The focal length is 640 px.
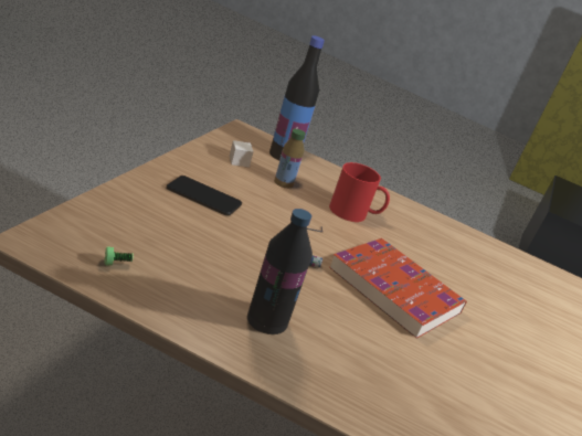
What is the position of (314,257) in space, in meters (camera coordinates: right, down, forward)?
(0.044, 0.076, 1.213)

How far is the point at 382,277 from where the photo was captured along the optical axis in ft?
3.926

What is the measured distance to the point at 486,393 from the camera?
103.5 centimetres

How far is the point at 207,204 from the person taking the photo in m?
1.299

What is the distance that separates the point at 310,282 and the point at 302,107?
503 mm

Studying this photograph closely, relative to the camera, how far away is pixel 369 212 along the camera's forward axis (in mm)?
1435

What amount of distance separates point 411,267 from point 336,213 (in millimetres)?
242

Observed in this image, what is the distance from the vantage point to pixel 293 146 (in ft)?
4.662

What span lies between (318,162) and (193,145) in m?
0.319

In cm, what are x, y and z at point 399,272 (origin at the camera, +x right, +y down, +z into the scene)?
(21.2, 10.6, 123.0)

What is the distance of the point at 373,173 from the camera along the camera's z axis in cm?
143.4

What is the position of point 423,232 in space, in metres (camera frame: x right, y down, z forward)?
(0.310, 0.033, 1.471)

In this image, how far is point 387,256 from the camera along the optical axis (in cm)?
126.8

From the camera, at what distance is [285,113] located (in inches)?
60.23

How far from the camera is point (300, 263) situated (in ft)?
3.132
